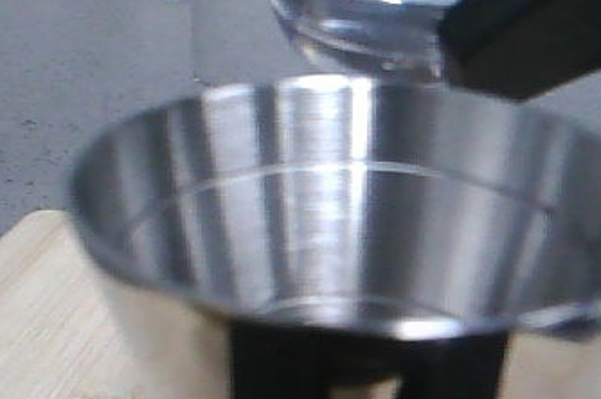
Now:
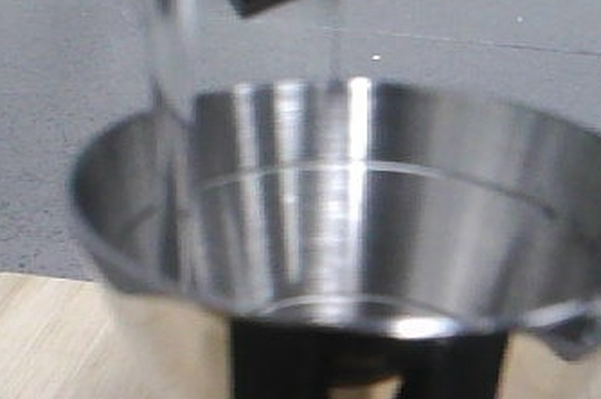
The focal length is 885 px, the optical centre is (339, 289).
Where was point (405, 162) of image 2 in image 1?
moved
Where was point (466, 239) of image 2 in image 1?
moved
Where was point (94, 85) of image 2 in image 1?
[134, 45]
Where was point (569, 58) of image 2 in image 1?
out of view
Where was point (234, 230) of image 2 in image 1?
moved
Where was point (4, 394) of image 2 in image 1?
[49, 321]
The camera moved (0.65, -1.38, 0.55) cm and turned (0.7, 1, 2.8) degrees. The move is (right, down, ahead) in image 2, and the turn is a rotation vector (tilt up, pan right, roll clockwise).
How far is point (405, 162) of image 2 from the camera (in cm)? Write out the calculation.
In image 1: it moved, so can't triangulate
Depth by eye ≈ 13.6 cm
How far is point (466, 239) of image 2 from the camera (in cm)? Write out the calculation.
In image 1: it moved, so can't triangulate
Depth by eye ≈ 13.5 cm
